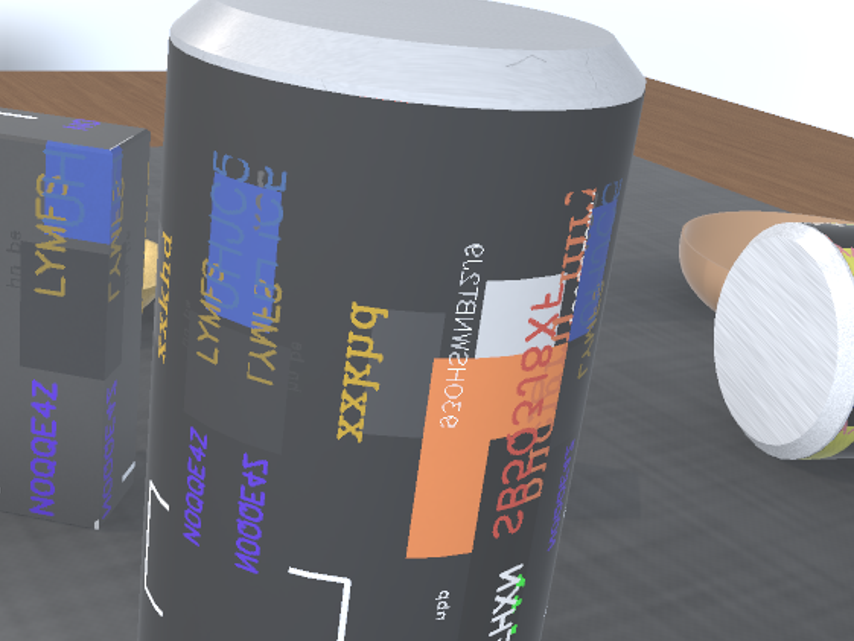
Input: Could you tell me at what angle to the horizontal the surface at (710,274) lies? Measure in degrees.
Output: 85
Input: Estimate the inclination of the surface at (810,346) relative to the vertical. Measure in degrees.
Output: 0
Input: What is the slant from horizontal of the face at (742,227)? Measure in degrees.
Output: 81
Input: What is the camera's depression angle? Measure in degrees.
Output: 20
